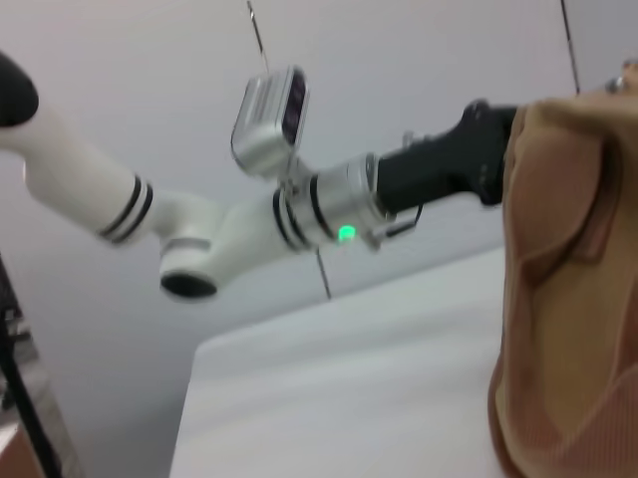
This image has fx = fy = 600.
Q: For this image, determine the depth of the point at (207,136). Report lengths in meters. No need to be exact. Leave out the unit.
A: 0.77
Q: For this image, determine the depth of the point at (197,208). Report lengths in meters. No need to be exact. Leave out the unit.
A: 0.57
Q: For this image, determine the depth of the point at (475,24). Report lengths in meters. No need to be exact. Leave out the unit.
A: 0.79
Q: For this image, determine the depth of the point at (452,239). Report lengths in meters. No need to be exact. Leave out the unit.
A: 0.84
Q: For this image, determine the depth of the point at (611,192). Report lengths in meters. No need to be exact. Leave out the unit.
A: 0.33
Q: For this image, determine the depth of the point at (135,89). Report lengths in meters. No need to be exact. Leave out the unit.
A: 0.75
